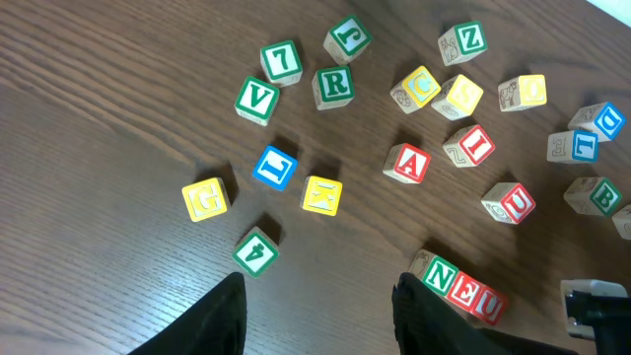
> Distance of the red-lettered wooden cube at (491, 304) from the gripper fingertips in cm?
Something like 28.2 centimetres.
> Could you estimate how far the blue cube at (277, 166) is from the fingertips of the gripper in cm?
It measures 18.7 centimetres.
> Distance from the end of the fingers to the yellow cube at (204, 193), please. (Unit: cm)
Approximately 19.3 centimetres.
> How far from the tips of my gripper is the yellow-topped cube at (455, 103) in cm?
My estimate: 26.5 centimetres.
